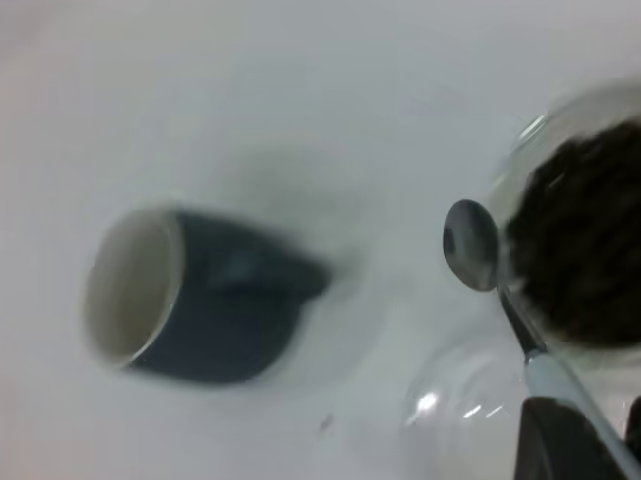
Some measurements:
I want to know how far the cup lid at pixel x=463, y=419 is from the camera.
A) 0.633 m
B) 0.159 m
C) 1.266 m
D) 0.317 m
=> D)
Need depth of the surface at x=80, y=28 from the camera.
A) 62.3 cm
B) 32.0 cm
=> A)
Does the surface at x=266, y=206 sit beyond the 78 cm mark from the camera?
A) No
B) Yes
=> A)
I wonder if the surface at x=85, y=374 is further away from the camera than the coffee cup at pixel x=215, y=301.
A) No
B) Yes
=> B)
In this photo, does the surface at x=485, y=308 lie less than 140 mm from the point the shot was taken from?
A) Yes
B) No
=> B)
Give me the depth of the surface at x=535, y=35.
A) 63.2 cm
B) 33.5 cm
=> B)
